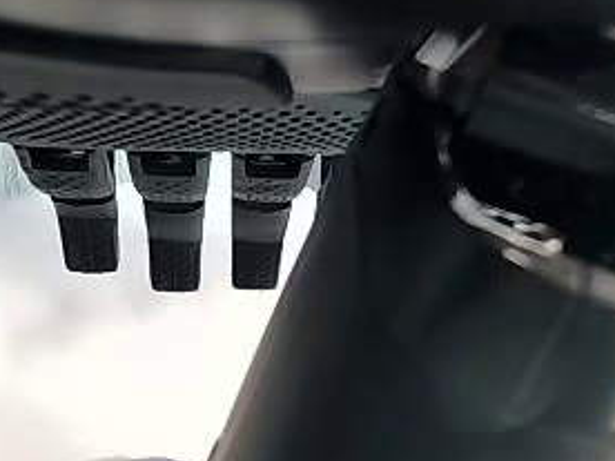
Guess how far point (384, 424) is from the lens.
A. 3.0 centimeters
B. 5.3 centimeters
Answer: B
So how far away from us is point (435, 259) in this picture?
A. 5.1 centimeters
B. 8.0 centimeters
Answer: A
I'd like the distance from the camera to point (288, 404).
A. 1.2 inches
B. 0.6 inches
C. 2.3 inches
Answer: C
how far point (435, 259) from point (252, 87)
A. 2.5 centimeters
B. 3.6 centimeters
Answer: A
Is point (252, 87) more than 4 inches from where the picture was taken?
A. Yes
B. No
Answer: B
